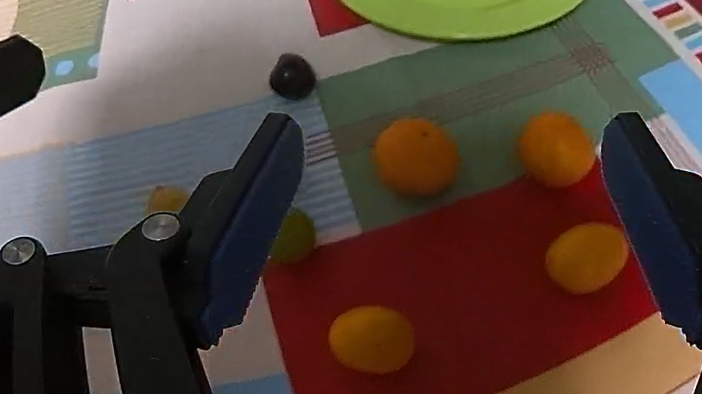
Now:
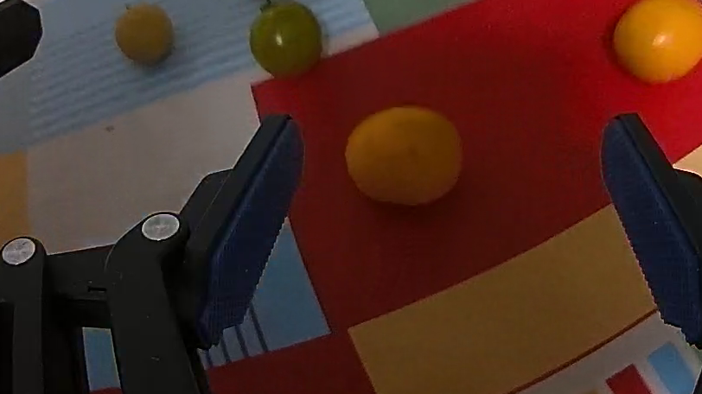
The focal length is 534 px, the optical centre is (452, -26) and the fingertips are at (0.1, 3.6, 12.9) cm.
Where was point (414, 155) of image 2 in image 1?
[379, 345]
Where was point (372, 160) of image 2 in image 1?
[347, 342]
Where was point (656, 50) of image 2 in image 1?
[579, 268]
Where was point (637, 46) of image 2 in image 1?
[563, 265]
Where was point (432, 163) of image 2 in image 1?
[392, 349]
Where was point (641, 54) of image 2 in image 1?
[567, 271]
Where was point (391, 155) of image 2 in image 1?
[361, 343]
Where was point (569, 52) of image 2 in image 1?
[515, 256]
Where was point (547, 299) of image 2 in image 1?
out of view
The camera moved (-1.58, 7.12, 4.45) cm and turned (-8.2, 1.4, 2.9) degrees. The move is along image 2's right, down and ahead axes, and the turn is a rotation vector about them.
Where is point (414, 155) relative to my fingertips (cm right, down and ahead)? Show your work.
Match in image 1: (379, 345)
Lens distortion: too large to triangulate
Estimated depth: about 14.8 cm
Right of the camera: about -1.1 cm
Down from the camera: about 5.2 cm
Offset = (right, down, depth) - fingertips = (-1.1, 5.2, 14.8) - (0.1, 3.6, 12.9) = (-1.2, 1.6, 1.9) cm
If I closed now, would that point be between the fingertips? no
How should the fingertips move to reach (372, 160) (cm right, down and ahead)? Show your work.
Match in image 1: (347, 342)
Lens distortion: too large to triangulate
Estimated depth: about 14.9 cm
Right of the camera: about -2.3 cm
Down from the camera: about 5.4 cm
Offset = (right, down, depth) - fingertips = (-2.3, 5.4, 14.9) - (0.1, 3.6, 12.9) = (-2.4, 1.8, 2.0) cm
If I closed now, would that point be between the fingertips? no
